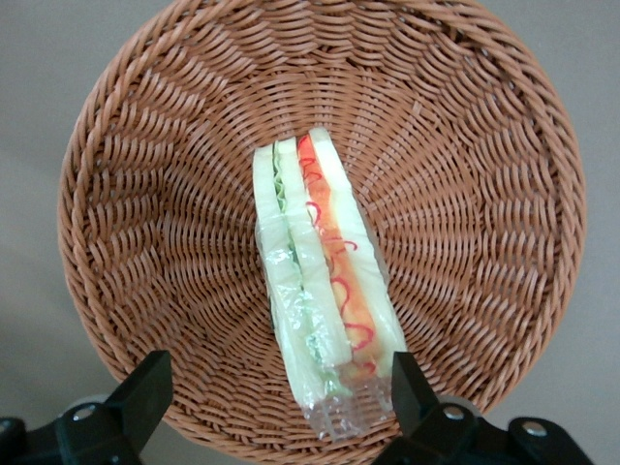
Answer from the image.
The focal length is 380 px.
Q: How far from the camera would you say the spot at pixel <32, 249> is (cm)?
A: 26.9 cm
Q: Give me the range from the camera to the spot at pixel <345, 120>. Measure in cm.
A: 23.7 cm
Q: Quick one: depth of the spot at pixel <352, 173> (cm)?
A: 24.3 cm
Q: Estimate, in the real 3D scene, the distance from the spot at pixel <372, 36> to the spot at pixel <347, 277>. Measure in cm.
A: 13.9 cm
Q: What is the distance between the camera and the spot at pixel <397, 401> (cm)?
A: 13.6 cm
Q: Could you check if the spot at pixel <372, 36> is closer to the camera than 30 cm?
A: Yes
